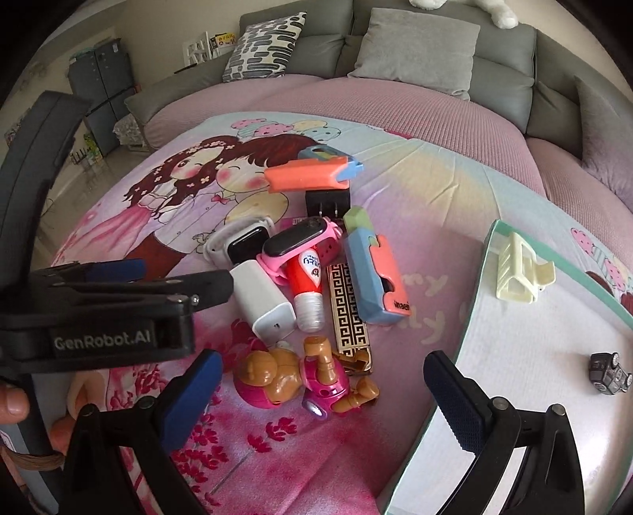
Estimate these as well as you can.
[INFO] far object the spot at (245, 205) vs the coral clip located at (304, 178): The spot at (245, 205).
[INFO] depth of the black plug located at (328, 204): 8 inches.
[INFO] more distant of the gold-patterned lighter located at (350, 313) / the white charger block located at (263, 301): The gold-patterned lighter.
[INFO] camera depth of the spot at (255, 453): 5 inches.
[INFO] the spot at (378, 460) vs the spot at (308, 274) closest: The spot at (378, 460).
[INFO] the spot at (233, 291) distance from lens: 6 inches.
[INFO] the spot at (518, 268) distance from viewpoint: 5 inches.
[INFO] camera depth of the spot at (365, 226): 7 inches.
